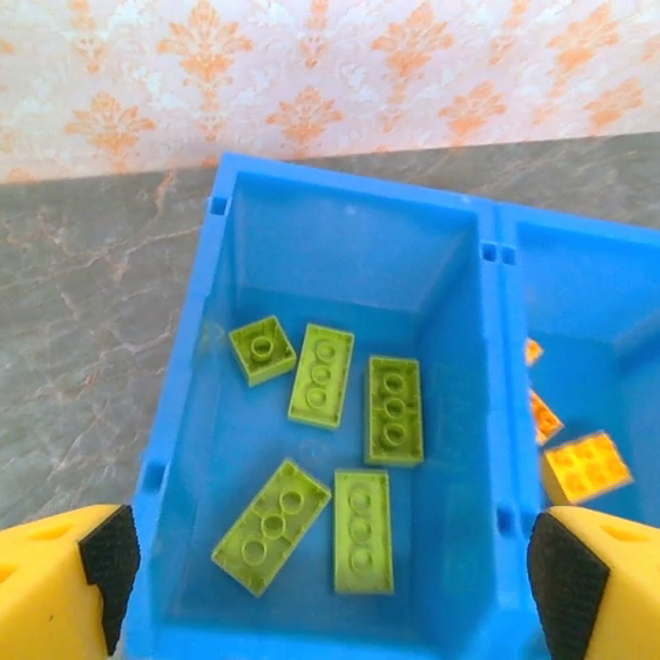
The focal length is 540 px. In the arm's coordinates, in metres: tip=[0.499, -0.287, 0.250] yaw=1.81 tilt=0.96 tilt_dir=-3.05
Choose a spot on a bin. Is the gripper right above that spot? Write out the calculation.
Bin: pixel (348, 255)
Spot straight below the gripper: (256, 591)
Gap right in the image ≈ 0.042 m
Gap up in the image ≈ 0.186 m
Image right, in the arm's axes = (cos(yaw), sin(yaw)) = (cos(1.81), sin(1.81)) = (-0.237, 0.972)
Image up, in the arm's axes = (-sin(yaw), cos(yaw)) = (-0.972, -0.237)
Move = gap right · image right + gap up · image up = 0.042 · (-0.237, 0.972) + 0.186 · (-0.972, -0.237) = (-0.191, -0.003) m
Goal = tip + move = (0.499, -0.287) + (-0.191, -0.003) = (0.308, -0.290) m
Distance to move = √((-0.191)² + (-0.003)²) = 0.191 m
Lined up (within 0.02 m)? 0.191 ≥ 0.02, so no
